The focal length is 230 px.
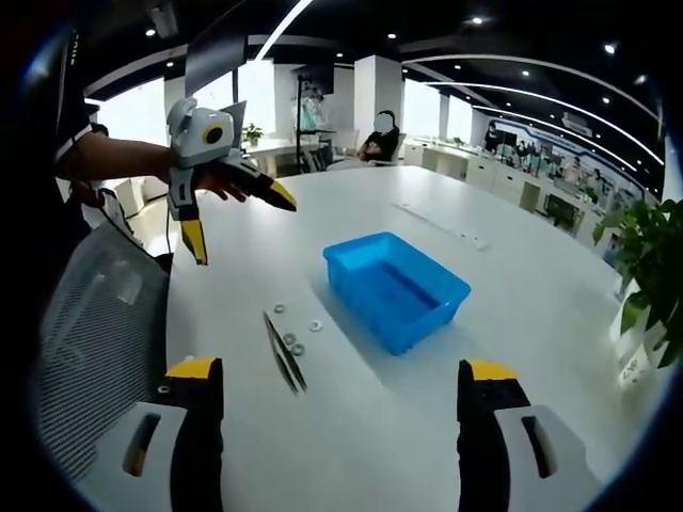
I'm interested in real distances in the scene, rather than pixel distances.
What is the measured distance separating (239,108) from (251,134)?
2.32 meters

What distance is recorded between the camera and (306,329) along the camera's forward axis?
257 millimetres

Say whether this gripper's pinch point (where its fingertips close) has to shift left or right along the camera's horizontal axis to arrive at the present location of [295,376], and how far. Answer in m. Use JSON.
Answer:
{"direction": "left", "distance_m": 0.054}

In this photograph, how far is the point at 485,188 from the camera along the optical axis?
2.12 metres

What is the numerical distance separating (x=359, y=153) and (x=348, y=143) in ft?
4.16

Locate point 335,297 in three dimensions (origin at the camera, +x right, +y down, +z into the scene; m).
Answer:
(-0.012, 0.049, 0.305)

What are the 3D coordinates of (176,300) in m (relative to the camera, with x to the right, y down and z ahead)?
(-0.259, 0.061, 0.275)

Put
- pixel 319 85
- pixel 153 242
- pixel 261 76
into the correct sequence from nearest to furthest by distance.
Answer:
pixel 319 85, pixel 153 242, pixel 261 76

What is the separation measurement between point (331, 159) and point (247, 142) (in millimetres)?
1218

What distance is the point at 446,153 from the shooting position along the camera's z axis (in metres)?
2.72

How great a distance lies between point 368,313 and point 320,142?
2.56 meters

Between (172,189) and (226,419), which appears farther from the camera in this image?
(172,189)

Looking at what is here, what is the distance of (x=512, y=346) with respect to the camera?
0.22 m

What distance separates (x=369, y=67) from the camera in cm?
304.4

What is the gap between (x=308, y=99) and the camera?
169.6 centimetres

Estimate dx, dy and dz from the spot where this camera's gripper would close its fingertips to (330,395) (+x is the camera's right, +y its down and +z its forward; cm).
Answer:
(-1.7, 6.6, 6.2)

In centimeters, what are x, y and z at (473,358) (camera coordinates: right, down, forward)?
(15.2, 11.5, 21.5)

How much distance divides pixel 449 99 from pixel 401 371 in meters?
6.23

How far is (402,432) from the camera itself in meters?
0.15

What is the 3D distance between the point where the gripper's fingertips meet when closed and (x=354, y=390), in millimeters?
93

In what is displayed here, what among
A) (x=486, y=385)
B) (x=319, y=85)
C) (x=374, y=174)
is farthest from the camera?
(x=319, y=85)

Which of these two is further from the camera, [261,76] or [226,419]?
[261,76]

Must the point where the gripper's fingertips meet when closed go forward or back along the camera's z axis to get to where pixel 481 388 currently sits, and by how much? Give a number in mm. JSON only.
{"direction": "back", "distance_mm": 55}

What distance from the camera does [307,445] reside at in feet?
0.47

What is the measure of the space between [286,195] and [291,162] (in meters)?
2.52

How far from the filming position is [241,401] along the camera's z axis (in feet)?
0.56

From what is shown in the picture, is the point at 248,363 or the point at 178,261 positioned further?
the point at 178,261
